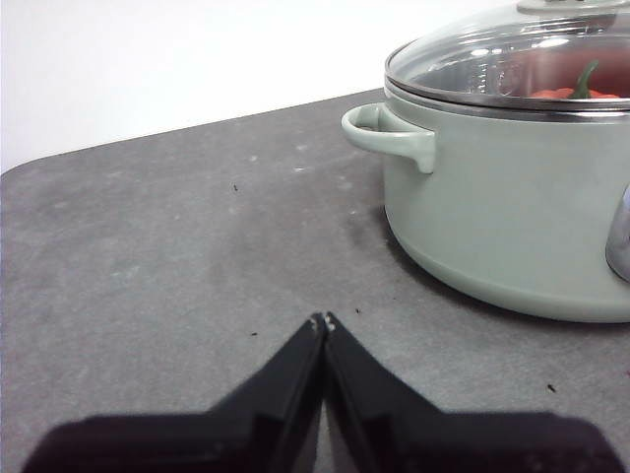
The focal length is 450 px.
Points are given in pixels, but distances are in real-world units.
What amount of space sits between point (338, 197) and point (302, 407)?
38.0 centimetres

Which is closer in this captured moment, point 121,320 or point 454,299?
point 454,299

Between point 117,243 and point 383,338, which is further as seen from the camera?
point 117,243

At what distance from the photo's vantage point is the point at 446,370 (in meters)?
0.262

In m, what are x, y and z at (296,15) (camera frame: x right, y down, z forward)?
(-0.041, -0.356, 0.721)

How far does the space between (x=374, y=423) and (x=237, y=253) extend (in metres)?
0.345

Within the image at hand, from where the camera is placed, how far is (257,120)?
0.743 metres

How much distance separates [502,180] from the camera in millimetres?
227

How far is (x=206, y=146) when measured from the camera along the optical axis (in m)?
0.665

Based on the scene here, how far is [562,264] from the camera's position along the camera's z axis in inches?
9.13

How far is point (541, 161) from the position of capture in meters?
0.212

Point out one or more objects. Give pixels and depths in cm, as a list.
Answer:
- pumpkin [578, 87]: 32.2 cm

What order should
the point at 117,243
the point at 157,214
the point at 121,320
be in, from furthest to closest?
1. the point at 157,214
2. the point at 117,243
3. the point at 121,320

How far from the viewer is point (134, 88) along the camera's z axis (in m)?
0.708

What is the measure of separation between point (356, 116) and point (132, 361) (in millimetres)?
224

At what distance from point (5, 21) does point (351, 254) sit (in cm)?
61.5

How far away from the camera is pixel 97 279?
39.7 centimetres

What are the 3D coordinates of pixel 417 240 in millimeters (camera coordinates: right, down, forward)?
(64, 3, 298)
